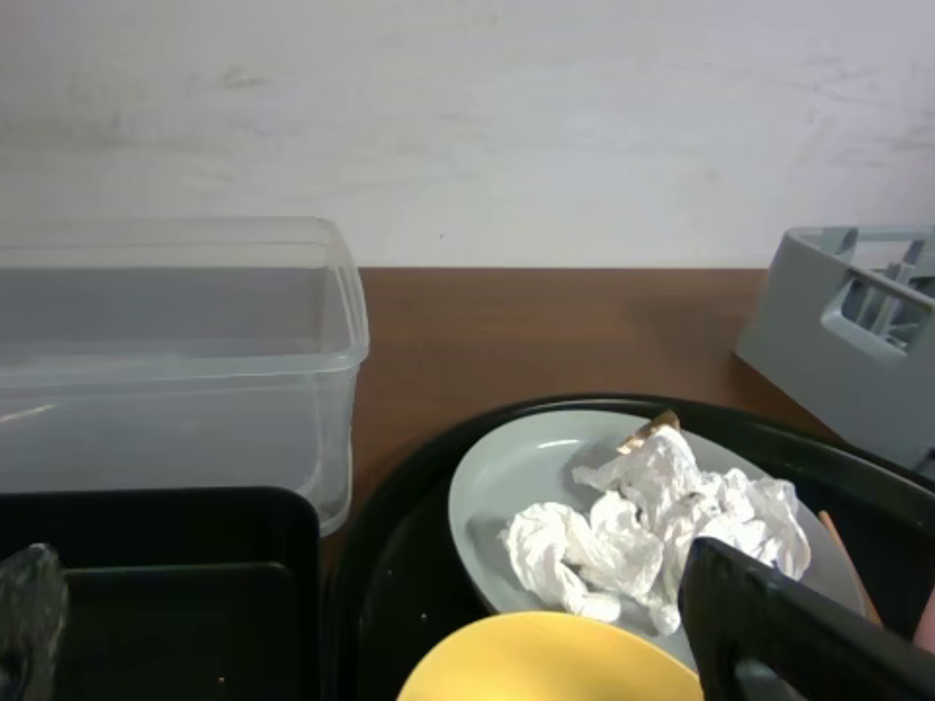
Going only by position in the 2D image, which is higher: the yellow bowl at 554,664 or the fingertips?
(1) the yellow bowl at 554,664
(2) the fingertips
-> 2
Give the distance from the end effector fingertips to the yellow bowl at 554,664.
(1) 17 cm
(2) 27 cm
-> 1
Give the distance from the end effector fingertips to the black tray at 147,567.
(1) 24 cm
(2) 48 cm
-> 1
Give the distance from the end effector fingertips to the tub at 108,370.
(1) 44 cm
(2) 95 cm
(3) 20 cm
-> 3
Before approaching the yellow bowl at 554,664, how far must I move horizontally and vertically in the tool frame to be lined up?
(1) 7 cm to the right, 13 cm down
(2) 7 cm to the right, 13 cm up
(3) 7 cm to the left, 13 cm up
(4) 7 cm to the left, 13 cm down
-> 1
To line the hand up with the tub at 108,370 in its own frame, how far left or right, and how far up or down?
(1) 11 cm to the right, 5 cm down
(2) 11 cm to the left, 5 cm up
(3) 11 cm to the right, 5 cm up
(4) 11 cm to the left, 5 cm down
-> 4
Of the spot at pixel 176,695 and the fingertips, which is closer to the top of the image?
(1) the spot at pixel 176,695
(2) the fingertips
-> 2
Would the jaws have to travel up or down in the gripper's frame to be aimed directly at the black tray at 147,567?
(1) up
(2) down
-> 2
